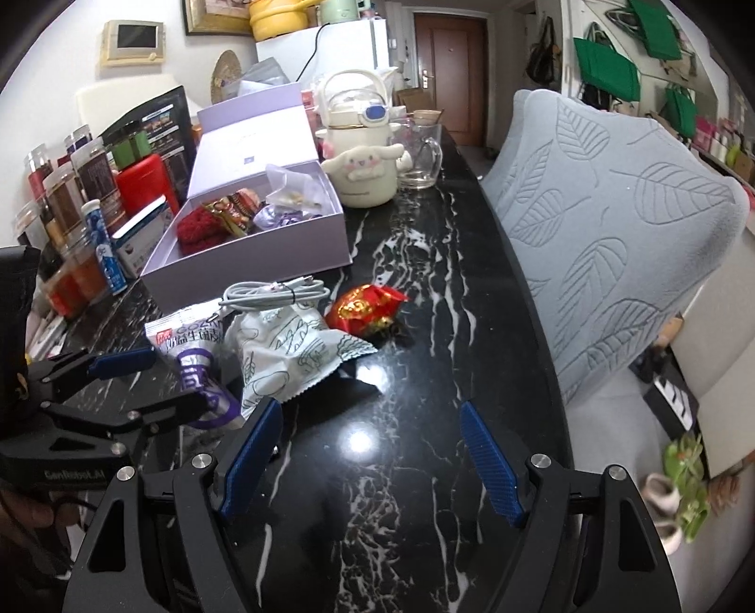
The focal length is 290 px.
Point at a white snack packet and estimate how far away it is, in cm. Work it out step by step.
Position in the image: (287, 350)
Endpoints: (278, 308), (311, 386)
Apparent span = √((311 − 278)² + (386 − 308)²) = 85 px
Real span ≈ 5.2 cm
Depth = focal length × real span ÷ apparent span = 290 × 5.2 ÷ 85 = 17.7 cm
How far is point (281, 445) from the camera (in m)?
0.171
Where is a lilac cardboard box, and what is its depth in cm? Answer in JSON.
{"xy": [255, 130], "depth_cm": 43.2}
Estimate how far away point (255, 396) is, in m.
0.151
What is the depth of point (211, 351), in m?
0.167
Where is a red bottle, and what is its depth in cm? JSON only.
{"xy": [142, 179], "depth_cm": 32.8}
